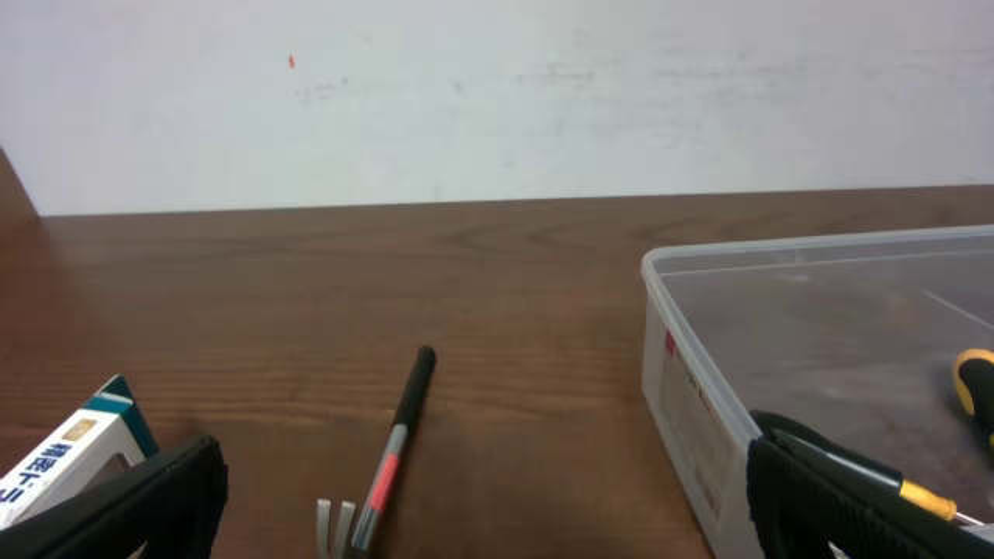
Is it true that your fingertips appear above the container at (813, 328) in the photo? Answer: No.
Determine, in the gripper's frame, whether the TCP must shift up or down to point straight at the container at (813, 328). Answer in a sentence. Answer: Go down.
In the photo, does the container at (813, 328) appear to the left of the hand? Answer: no
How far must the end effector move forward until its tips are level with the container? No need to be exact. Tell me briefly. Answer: Roughly 234 millimeters.
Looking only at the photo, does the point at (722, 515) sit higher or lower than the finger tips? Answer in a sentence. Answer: The point at (722, 515) is lower in the photo.
